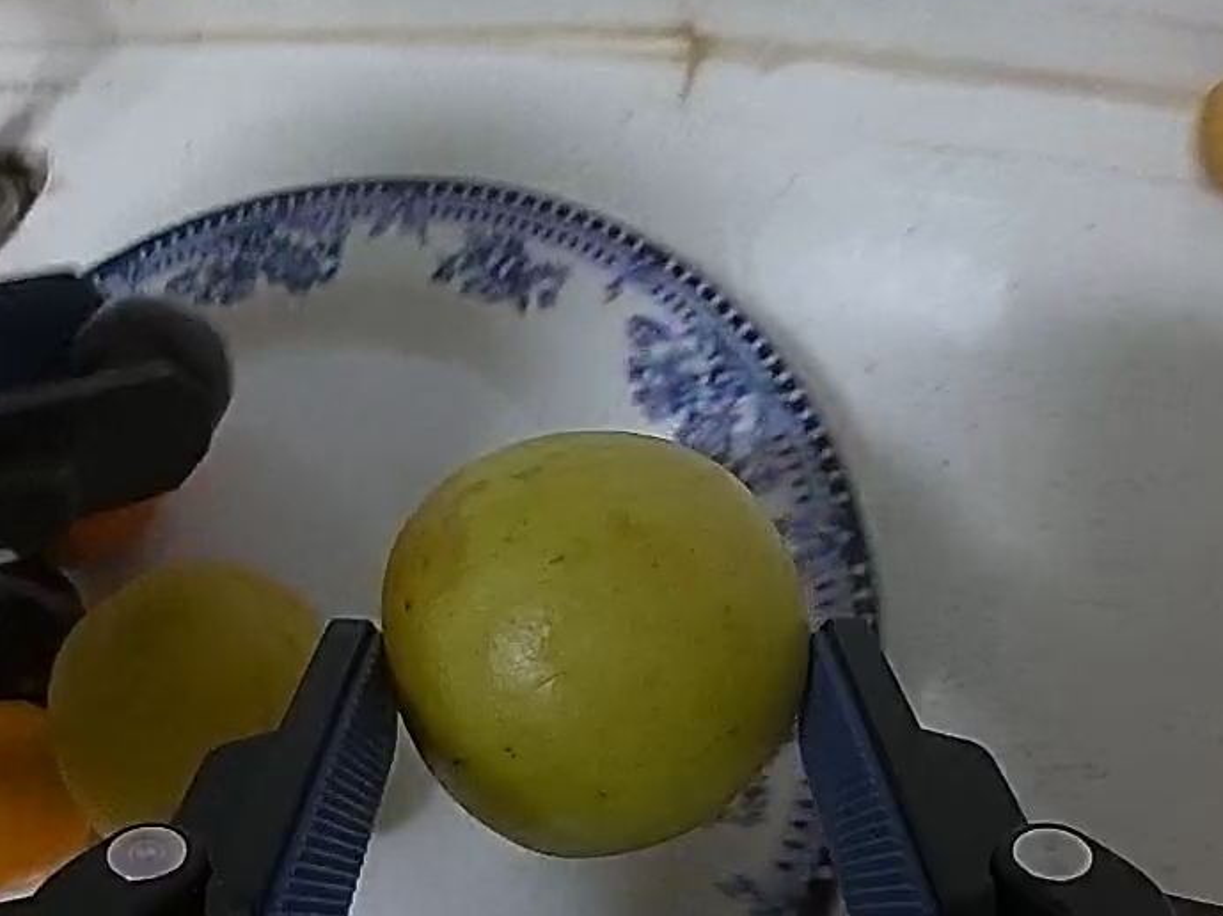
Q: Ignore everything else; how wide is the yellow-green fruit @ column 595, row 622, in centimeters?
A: 4.3 centimeters
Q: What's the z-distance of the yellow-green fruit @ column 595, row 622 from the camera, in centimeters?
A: 10.1 centimeters
